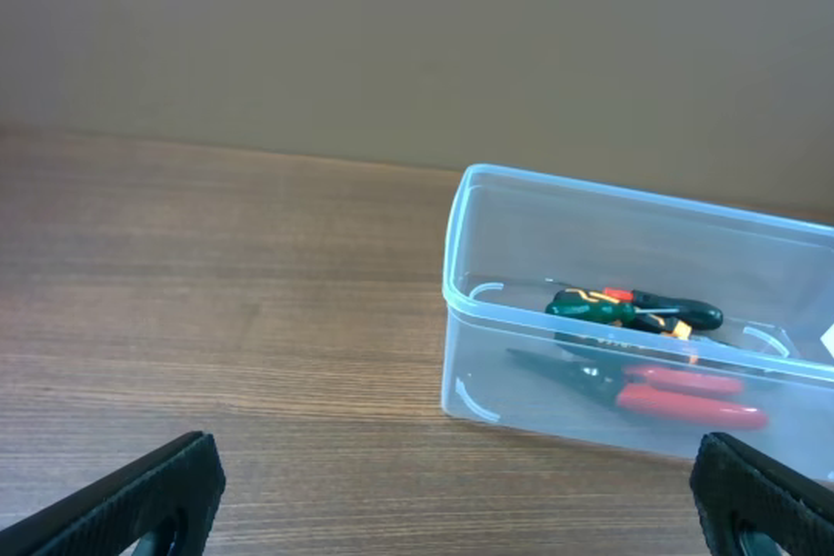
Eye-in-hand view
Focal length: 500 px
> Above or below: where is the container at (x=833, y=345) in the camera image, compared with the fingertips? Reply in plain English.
In the camera image, the container at (x=833, y=345) is above the fingertips.
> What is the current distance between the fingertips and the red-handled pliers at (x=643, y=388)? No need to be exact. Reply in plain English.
The Euclidean distance from the gripper fingertips to the red-handled pliers at (x=643, y=388) is 20 cm.
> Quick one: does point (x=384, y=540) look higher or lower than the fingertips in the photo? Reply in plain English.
In the photo, point (x=384, y=540) appears lower than the fingertips.
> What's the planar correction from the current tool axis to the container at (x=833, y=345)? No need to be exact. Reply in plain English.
In gripper coordinates, pointing the fingers straight at the container at (x=833, y=345) calls for a shift of 29 cm to the right and 14 cm down.
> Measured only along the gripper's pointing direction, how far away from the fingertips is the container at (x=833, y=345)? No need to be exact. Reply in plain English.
For the fingertips to be even with the container at (x=833, y=345), the arm must advance 25 cm.
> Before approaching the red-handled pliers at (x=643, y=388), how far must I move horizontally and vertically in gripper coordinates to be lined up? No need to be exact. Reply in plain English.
To line the gripper up with the red-handled pliers at (x=643, y=388) in its own frame, it should move 10 cm to the right and 10 cm down.
